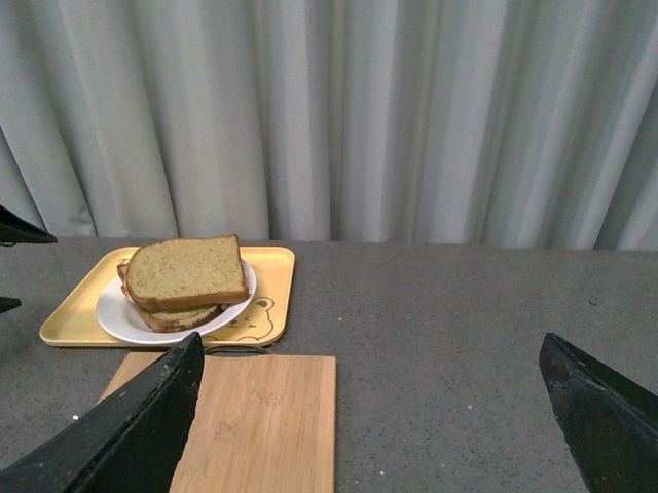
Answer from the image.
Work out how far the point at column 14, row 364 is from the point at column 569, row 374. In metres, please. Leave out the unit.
0.593
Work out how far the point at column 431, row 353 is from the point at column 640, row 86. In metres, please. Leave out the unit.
0.490
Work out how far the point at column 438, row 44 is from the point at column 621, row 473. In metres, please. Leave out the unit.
0.642
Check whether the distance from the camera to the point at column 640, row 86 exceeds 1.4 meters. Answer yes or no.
no
